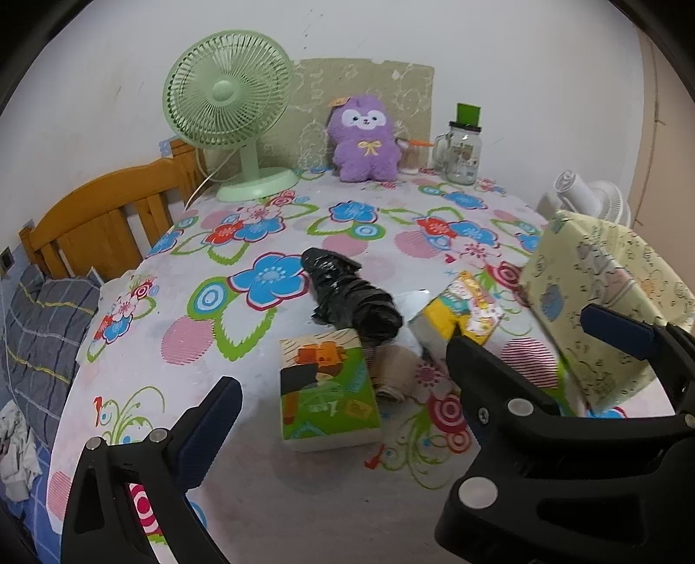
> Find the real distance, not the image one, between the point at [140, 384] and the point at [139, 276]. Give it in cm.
18.6 cm
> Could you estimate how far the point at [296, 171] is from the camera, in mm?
568 mm
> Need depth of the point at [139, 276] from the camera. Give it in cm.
27.4 cm
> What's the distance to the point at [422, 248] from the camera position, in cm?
30.0 cm
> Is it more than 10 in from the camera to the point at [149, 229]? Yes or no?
yes
